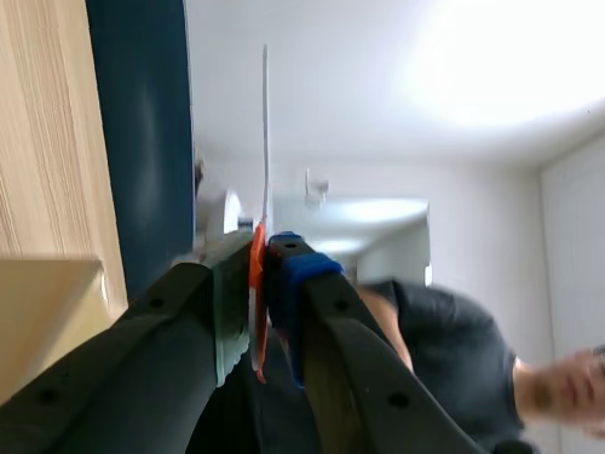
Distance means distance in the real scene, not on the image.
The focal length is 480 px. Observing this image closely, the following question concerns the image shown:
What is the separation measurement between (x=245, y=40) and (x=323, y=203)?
1.232 metres

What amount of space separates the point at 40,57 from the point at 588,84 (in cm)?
207.3

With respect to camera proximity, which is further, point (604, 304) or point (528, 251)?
point (528, 251)

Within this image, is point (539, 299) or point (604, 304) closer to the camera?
point (604, 304)

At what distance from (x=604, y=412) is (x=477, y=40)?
124.0 cm

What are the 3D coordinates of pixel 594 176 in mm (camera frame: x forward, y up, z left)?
(2322, 253, -1453)

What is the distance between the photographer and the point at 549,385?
92.7 cm

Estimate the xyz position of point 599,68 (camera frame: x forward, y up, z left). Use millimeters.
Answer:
(1753, 594, -1112)

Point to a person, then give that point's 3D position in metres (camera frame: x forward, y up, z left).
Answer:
[447,363], at (0.904, -0.264, -0.279)

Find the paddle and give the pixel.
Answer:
[266, 132]

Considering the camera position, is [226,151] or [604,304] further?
[226,151]

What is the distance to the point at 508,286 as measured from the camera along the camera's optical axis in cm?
264.1

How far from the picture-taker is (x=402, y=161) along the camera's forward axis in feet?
8.990

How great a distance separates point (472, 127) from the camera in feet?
7.545

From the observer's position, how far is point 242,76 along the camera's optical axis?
190.6cm

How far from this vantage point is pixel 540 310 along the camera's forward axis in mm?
2612

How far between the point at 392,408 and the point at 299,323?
0.137 ft

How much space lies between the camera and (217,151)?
8.570 ft

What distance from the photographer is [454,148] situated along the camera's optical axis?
100.62 inches
